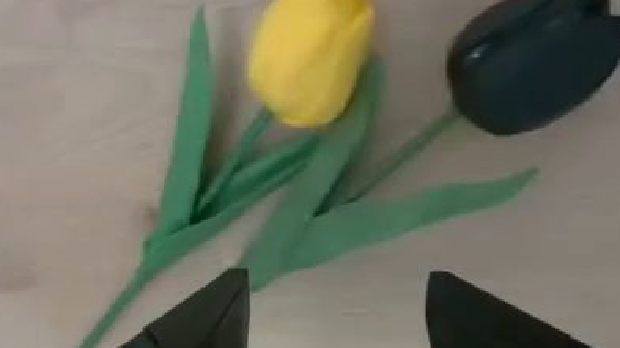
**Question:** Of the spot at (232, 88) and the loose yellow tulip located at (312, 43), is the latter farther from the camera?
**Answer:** No

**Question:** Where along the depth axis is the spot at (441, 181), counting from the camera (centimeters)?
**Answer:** Close to 17.4 cm.

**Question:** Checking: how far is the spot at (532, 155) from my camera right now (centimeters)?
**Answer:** That's 16.6 cm.

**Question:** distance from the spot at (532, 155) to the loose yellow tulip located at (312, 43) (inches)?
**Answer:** My estimate is 3.2 in.

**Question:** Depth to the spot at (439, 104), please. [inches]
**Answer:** Looks like 6.6 in.

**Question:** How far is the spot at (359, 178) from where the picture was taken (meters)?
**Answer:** 0.176 m.

